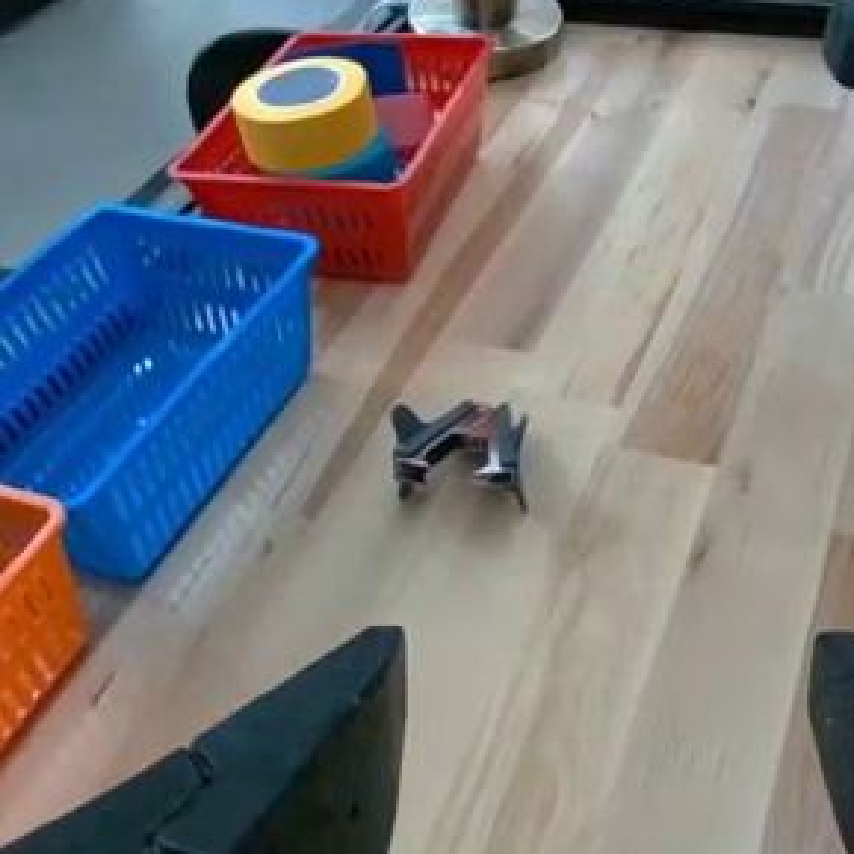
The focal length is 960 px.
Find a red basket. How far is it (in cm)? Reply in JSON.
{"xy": [373, 223], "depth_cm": 42.1}
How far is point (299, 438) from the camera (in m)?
0.384
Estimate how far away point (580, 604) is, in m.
0.320
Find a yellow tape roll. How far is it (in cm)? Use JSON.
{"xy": [299, 101], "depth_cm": 41.4}
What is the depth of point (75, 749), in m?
0.299
